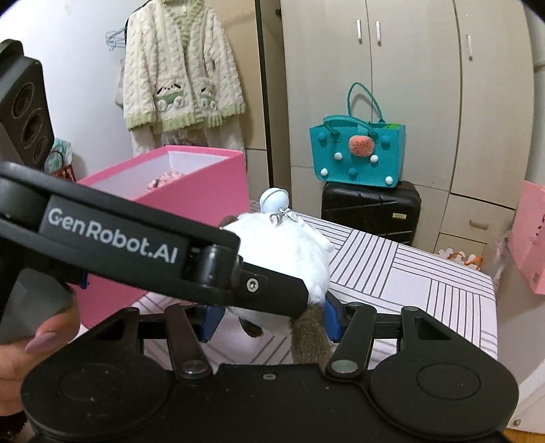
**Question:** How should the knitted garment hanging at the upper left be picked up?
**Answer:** Lift it gently by its hanger or shoulders so the knit doesn't snag or stretch.

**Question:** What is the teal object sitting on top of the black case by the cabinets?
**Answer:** A handbag with pom-poms

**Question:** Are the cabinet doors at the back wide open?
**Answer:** No, they are closed.

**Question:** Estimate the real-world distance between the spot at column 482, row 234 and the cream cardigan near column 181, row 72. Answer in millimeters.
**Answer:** roughly 1437 millimeters

